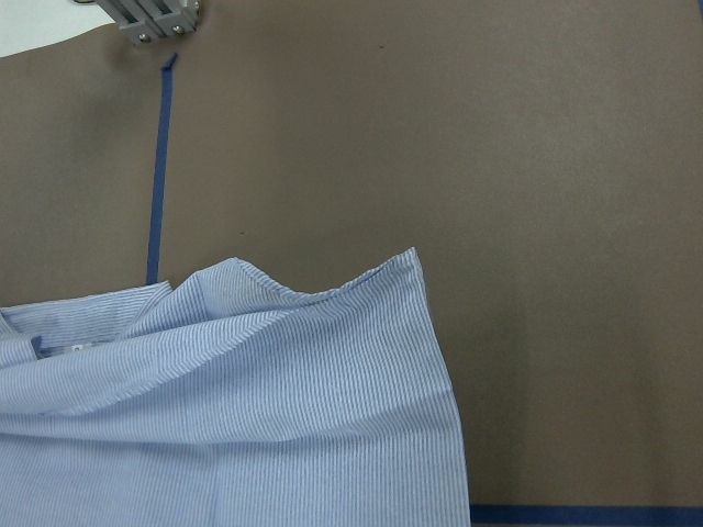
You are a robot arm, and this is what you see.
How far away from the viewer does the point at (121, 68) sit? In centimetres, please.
Approx. 44.4 centimetres.
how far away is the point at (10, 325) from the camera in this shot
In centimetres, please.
Approx. 40.1 centimetres.
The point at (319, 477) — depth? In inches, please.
Approx. 11.7 inches.
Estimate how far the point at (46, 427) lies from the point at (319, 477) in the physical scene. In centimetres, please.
Approx. 20.0 centimetres.
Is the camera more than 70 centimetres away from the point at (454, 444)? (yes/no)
No.
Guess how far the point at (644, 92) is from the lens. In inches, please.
Approx. 12.6 inches.
